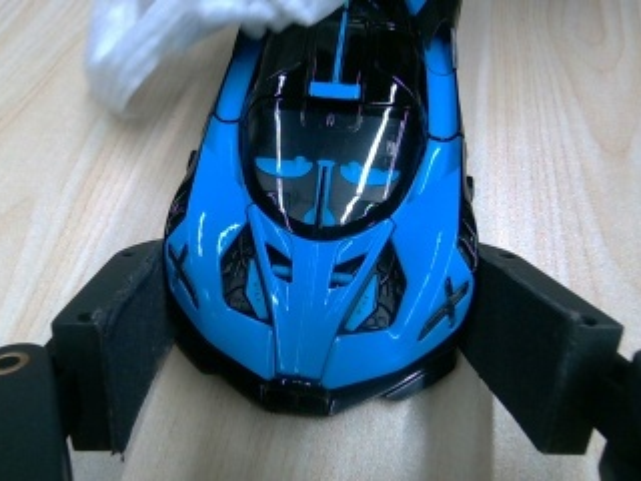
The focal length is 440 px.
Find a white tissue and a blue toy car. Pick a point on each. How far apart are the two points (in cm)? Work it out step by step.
White tissue: at (143, 31), depth ≈ 10.9 cm
Blue toy car: at (321, 243), depth ≈ 8.4 cm
Offset across the image ≈ 6.8 cm
Depth offset = 10.9 - 8.4 = 2.5 cm
Distance = sqrt(offset across the image^2 + depth offset^2) = sqrt(6.8^2 + 2.5^2) = 7.2 cm
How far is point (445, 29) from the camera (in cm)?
10.5
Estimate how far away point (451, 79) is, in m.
0.102
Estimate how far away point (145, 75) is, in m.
0.117
